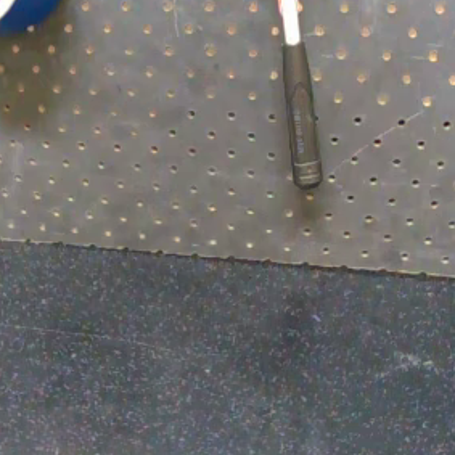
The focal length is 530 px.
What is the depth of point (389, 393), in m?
0.268
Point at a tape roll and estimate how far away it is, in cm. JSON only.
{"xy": [10, 10], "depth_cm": 27.9}
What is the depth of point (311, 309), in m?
0.324
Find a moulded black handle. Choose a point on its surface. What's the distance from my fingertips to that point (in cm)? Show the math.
Where the fingertips would meet: pixel (228, 364), depth ≈ 9.9 cm
Moulded black handle: pixel (306, 163), depth ≈ 31.8 cm
Ahead = object depth - fingertip depth = 31.8 - 9.9 = 21.9 cm
Right of the fingertips ≈ 4.8 cm
Down from the fingertips ≈ -5.4 cm
Straight-line distance = √(ahead² + right² + down²) = √(21.9² + 4.8² + (-5.4)²) = 23.1 cm
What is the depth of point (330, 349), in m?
0.294
